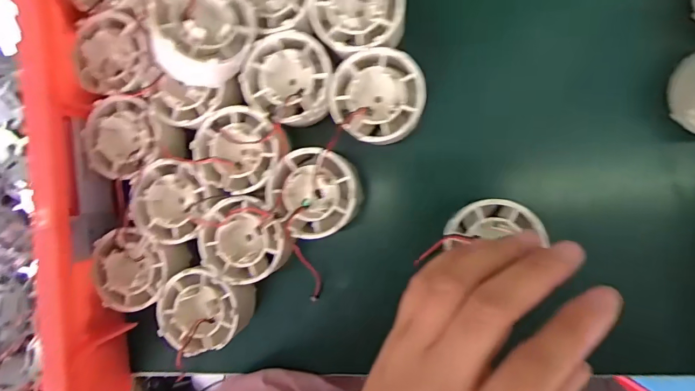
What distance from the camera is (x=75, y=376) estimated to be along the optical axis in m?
0.242

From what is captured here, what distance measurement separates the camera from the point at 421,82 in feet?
0.761

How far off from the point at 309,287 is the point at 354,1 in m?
0.183

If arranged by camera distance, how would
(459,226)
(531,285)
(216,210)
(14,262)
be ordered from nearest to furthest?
(531,285)
(459,226)
(216,210)
(14,262)

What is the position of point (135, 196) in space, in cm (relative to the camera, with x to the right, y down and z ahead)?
(-13.0, 0.0, 25.7)

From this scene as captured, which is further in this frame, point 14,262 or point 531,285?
point 14,262

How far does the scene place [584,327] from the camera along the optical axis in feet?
0.488

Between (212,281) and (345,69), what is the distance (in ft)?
0.487

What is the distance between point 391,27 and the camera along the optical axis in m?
0.235

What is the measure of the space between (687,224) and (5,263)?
454 mm

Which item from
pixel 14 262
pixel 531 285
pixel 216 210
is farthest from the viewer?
pixel 14 262

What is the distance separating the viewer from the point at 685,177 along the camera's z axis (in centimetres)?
26.0

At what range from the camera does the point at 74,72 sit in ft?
0.867

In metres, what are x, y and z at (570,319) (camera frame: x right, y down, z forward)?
(0.081, 0.045, 0.151)

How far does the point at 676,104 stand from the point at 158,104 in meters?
0.299

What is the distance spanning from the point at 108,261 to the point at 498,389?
234 millimetres

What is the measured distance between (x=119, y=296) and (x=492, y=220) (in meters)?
0.235

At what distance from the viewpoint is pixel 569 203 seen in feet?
0.947

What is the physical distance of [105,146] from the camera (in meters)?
0.268

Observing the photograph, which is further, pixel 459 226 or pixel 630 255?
pixel 630 255

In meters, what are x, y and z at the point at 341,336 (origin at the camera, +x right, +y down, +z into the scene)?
(-0.004, 0.097, 0.287)

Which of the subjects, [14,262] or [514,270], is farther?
[14,262]

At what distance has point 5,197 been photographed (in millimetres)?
306
